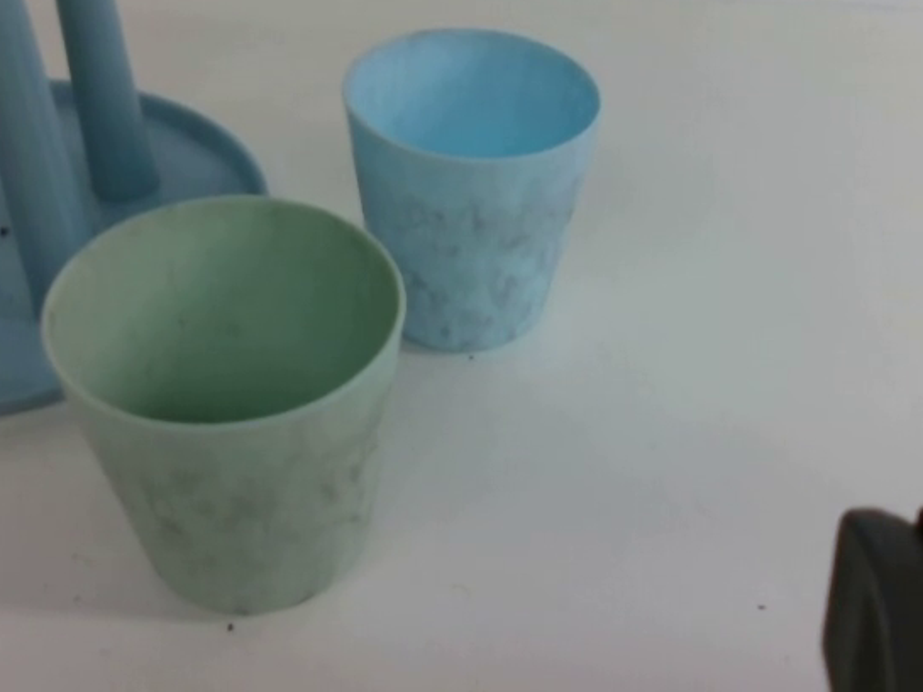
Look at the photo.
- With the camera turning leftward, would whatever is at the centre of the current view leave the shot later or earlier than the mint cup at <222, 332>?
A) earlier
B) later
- A
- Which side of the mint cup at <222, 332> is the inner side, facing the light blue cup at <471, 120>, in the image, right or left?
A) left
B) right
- B
